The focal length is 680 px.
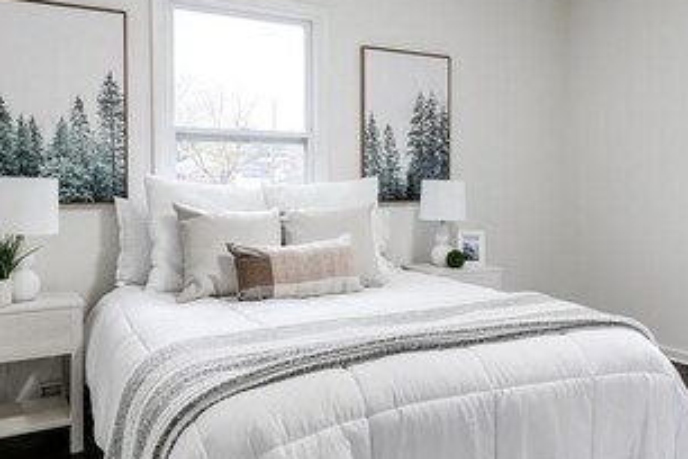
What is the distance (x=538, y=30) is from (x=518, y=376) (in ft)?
11.4

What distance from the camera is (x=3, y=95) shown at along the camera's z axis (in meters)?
3.28

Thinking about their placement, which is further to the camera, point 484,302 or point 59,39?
point 59,39

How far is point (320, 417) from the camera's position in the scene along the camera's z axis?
1672 mm

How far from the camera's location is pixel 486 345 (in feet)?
6.53

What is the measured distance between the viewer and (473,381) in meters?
1.85

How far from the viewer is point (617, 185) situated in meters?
4.43

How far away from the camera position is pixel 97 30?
11.3 ft

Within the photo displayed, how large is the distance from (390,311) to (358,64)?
79.4 inches

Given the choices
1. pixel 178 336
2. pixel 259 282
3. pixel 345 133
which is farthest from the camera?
pixel 345 133

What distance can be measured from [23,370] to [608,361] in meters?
2.61

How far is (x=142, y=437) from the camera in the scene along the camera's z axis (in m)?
1.85

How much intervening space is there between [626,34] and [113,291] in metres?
3.46

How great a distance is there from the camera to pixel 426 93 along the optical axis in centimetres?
427

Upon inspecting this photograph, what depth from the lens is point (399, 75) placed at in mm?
4177

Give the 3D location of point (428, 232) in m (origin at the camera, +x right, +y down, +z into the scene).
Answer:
(0.56, 0.02, 4.36)

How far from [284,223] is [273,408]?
1670 millimetres

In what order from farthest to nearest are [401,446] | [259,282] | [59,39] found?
[59,39]
[259,282]
[401,446]

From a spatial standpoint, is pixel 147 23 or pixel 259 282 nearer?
pixel 259 282

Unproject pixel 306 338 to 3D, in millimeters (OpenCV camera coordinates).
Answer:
(-98, 324, 2104)

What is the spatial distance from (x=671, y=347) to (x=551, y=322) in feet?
7.97

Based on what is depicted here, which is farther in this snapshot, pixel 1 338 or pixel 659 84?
pixel 659 84

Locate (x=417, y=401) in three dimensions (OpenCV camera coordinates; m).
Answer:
(0.20, 0.44, 1.78)
